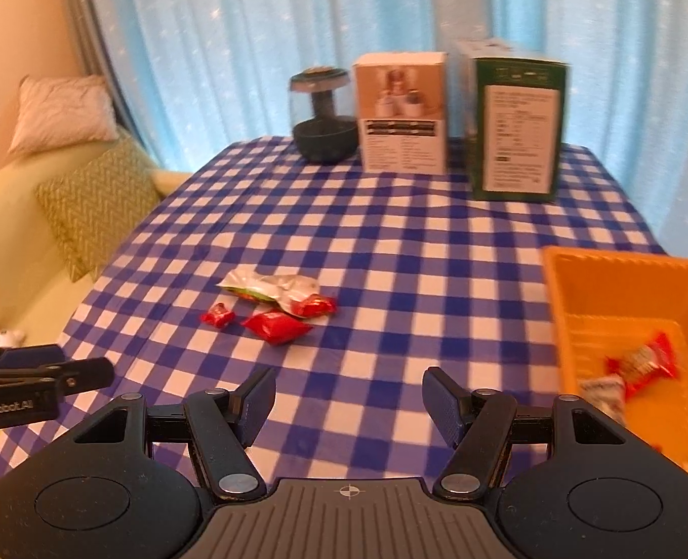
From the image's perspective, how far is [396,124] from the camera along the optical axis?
1.778 feet

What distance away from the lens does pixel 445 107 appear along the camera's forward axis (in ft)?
1.654

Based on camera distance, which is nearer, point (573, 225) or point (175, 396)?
point (175, 396)

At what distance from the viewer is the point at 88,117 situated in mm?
1058

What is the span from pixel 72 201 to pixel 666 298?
144.6cm

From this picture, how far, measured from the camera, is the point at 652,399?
9.56 inches

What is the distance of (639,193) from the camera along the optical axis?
2.128 feet

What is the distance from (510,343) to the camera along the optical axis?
1.060 feet

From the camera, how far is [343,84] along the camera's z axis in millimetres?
583

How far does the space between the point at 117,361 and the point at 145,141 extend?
50.77 inches

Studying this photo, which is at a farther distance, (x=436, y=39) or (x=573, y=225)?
(x=436, y=39)

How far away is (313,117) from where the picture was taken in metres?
0.634

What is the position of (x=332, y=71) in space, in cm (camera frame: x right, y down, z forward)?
(-2.1, -35.4, 57.8)

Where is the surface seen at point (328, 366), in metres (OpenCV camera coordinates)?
(-0.014, 0.078, 0.334)

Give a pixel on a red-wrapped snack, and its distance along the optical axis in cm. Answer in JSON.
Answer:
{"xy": [646, 364], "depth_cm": 23.4}

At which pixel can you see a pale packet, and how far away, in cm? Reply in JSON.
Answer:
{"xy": [603, 392], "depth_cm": 24.2}

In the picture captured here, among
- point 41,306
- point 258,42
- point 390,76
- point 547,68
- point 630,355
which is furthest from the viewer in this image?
point 41,306

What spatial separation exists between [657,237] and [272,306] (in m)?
0.873

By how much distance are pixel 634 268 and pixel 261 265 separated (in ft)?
1.364
